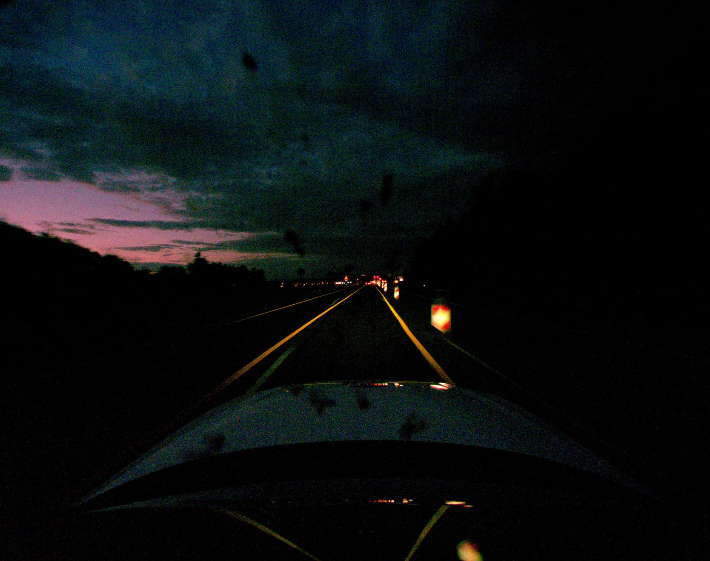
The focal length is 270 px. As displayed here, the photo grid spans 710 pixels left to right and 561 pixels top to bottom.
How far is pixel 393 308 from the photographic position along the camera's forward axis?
14.3 meters

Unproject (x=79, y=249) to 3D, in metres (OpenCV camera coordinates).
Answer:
(-51.69, -5.33, 48.89)

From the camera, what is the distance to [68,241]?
46.6 meters

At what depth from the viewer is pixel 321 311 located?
13.6 meters

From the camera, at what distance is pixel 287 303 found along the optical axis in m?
18.8

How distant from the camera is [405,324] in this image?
907 cm

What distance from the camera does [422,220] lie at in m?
7.51

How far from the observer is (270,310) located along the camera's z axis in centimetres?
1403

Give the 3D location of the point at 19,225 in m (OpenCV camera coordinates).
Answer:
(-52.26, -8.10, 40.78)

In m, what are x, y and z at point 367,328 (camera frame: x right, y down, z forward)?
(0.23, 1.56, 8.41)

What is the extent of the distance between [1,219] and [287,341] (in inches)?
2450

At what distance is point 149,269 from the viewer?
4163 cm

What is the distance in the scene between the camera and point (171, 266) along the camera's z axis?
4656 cm

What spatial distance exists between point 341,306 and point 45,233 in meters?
60.6
